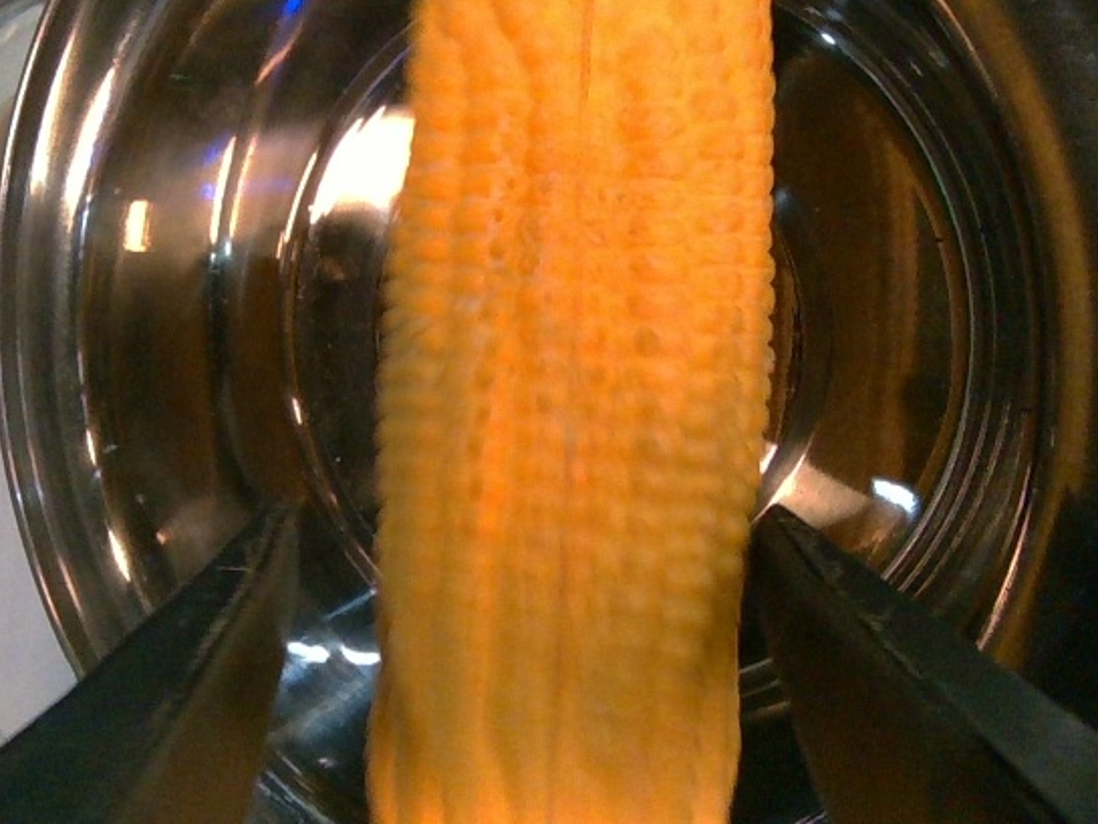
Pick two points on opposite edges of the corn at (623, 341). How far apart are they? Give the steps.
Actual size: about 4.1 cm
Endpoints: (386, 335), (769, 346)
Size in the image = sqrt((769 - 386)^2 + (346 - 335)^2) = 383 px
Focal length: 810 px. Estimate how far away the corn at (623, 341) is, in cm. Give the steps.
Distance = focal length * actual size / size in the image = 810 * 4.1 / 383 = 8.7 cm
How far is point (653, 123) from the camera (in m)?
0.083
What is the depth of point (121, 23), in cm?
18.5
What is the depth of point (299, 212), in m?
0.252
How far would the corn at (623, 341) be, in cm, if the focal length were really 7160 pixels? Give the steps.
Distance = focal length * actual size / size in the image = 7160 * 4.1 / 383 = 76.6 cm
